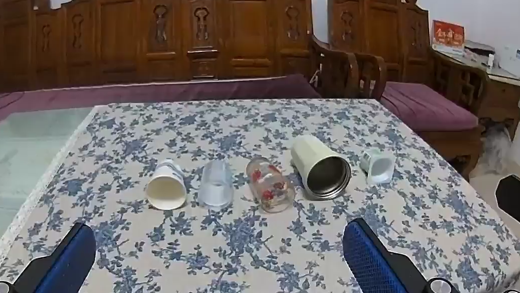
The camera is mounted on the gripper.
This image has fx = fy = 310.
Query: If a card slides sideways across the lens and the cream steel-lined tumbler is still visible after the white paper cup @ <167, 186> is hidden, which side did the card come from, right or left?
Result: Left.
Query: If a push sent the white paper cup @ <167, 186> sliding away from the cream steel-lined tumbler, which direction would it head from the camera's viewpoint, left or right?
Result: Left.
